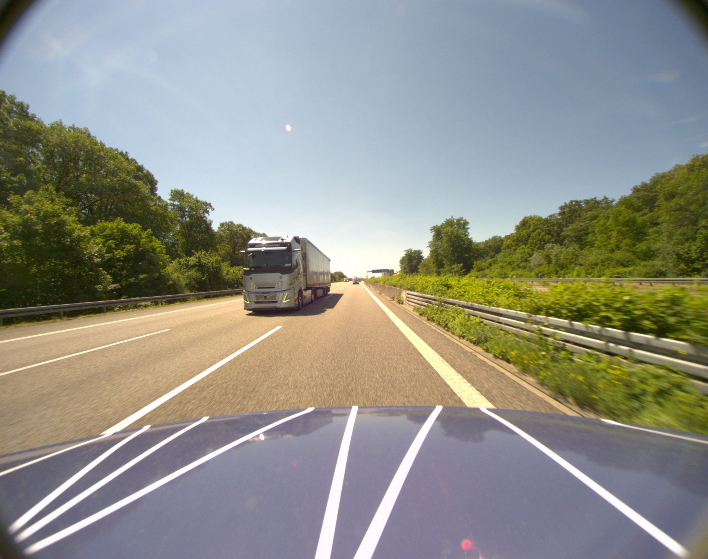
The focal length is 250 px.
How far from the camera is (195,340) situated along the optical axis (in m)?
7.26

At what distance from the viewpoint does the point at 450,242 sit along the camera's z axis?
65291 mm

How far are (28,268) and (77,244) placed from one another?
274 cm

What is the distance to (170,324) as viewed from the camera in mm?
10216

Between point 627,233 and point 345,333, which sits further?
point 627,233

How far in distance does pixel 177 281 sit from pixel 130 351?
19499 millimetres

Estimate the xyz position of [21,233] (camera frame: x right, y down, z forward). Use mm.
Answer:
(-17982, -2614, 13402)

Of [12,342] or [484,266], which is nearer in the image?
[12,342]

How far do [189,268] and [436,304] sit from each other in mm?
28069

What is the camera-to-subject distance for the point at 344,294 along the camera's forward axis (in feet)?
82.5

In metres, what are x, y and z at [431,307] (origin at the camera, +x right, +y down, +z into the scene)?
(3.14, 1.04, 10.33)

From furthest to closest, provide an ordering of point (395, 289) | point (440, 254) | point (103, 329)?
point (440, 254) → point (395, 289) → point (103, 329)

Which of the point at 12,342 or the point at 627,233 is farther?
the point at 627,233

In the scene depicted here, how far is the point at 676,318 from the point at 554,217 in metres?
93.7

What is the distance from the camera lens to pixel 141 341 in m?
7.29

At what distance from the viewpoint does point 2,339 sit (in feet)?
26.9

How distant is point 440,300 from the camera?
9.43 meters

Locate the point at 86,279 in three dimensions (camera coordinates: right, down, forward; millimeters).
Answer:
(-18079, -182, 16740)

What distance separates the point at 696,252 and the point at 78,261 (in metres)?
42.7

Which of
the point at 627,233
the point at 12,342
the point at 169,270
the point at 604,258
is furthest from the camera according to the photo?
the point at 627,233

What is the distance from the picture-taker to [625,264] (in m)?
27.3

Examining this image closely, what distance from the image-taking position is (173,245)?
7056cm

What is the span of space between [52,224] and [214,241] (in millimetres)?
49101
